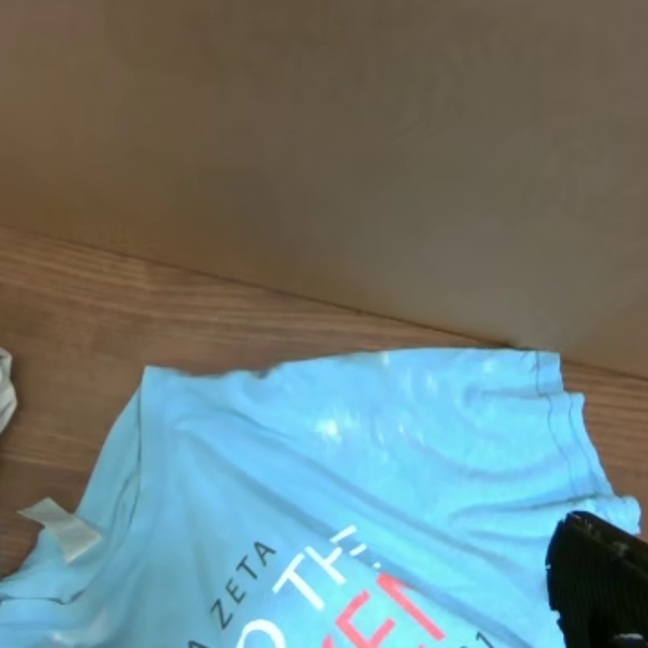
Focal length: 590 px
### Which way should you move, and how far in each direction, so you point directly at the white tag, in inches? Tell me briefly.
Translate 5.1 inches left and 8.3 inches down.

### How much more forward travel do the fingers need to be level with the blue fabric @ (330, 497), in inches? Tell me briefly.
9.5 inches more.

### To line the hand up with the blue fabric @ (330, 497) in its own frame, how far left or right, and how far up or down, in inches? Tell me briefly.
Go 1.4 inches right and 8.4 inches down.

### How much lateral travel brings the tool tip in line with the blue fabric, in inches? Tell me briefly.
1.4 inches right, approximately.

